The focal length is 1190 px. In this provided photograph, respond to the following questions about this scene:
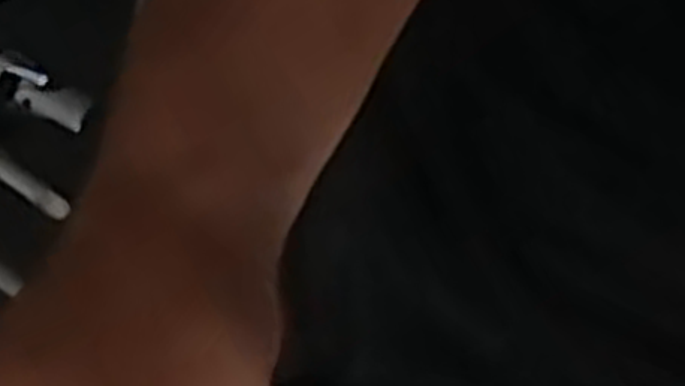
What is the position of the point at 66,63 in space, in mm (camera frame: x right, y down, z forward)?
(-121, -57, 517)

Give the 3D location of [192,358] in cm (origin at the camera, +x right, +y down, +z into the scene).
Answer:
(-2.9, 3.2, 23.0)

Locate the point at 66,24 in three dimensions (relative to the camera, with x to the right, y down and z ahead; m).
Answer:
(-0.124, -0.075, 0.530)

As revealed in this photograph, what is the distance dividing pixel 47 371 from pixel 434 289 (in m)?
0.242

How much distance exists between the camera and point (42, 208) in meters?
0.481

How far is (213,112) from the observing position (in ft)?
0.862

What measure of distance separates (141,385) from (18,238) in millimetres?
259

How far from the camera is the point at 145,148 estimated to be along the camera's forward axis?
25.6cm

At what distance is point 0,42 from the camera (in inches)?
20.61

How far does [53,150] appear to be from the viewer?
19.45 inches

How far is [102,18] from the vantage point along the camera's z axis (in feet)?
1.736

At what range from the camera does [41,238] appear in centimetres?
47.0

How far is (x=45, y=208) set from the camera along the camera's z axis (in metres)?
0.481

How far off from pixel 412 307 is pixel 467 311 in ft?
0.071

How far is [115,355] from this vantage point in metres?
0.226
